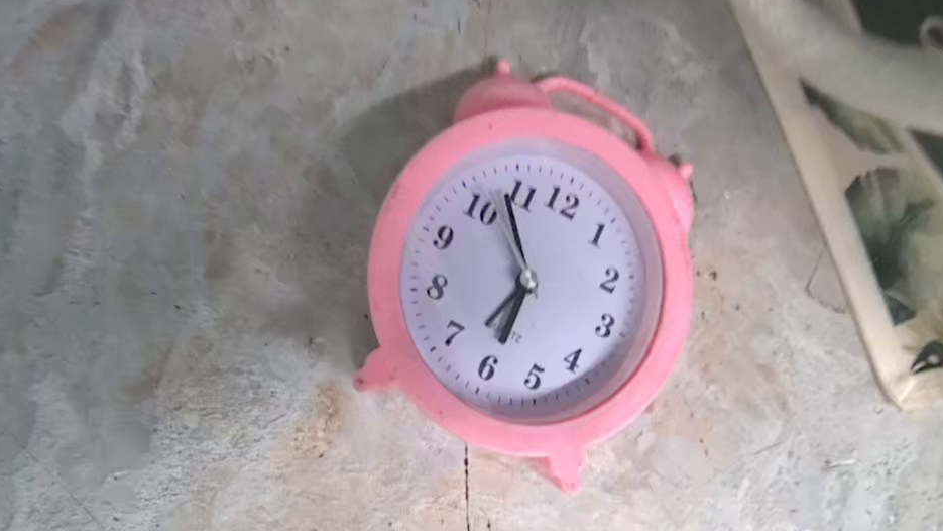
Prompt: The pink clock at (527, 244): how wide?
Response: 108 millimeters.

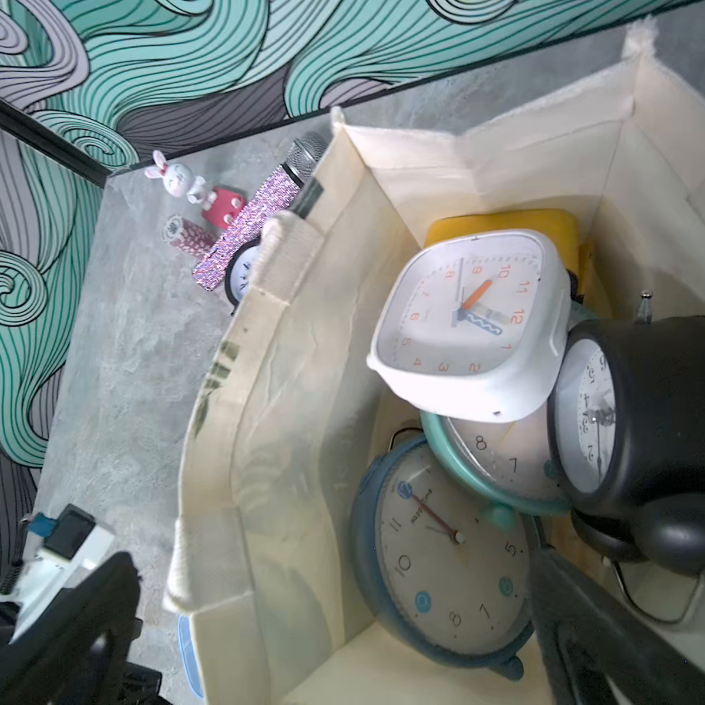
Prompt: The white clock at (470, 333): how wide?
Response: 93 millimeters.

